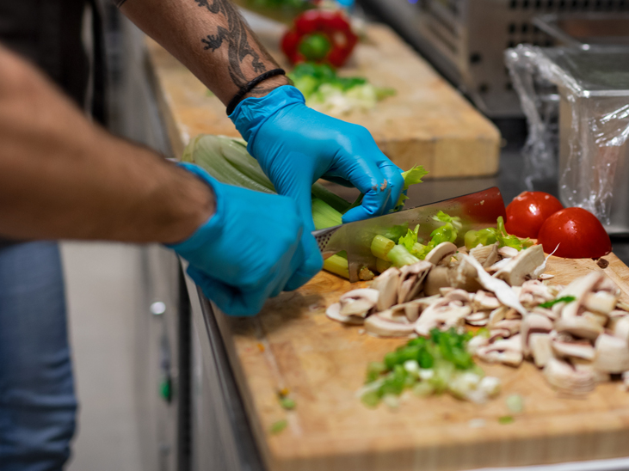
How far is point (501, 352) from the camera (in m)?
0.893
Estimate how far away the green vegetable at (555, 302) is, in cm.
95.4
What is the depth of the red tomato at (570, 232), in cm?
114.0
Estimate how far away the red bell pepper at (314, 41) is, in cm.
192.4
